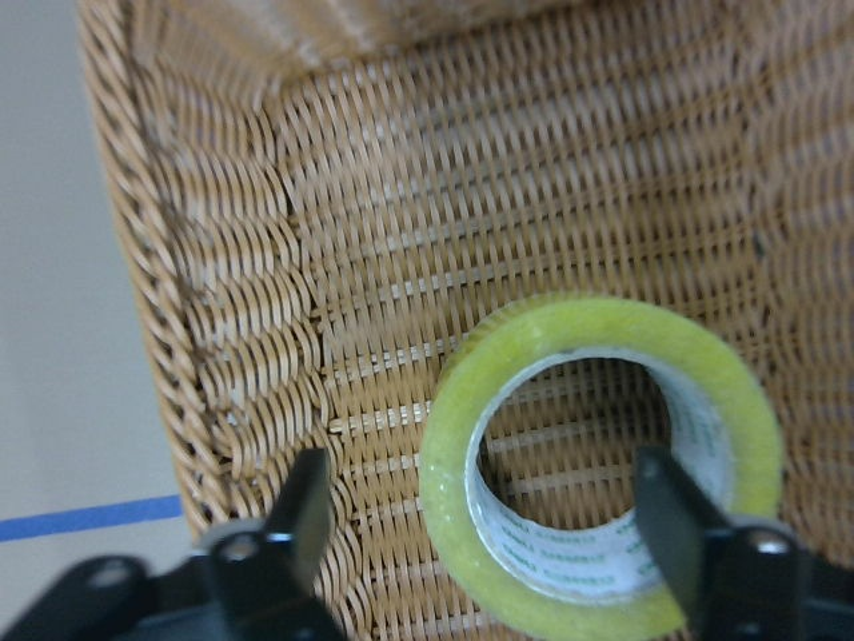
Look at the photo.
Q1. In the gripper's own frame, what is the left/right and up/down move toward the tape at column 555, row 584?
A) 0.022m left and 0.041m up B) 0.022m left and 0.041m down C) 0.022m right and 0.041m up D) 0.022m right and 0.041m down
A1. D

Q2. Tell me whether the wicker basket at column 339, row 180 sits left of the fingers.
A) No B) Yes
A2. B

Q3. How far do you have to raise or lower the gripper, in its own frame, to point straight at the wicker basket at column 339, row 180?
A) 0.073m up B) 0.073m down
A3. A

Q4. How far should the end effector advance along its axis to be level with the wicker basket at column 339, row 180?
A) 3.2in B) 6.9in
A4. A

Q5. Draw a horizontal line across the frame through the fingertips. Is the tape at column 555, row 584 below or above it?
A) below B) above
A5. A

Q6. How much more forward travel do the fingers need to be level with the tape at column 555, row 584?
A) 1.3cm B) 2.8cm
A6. A

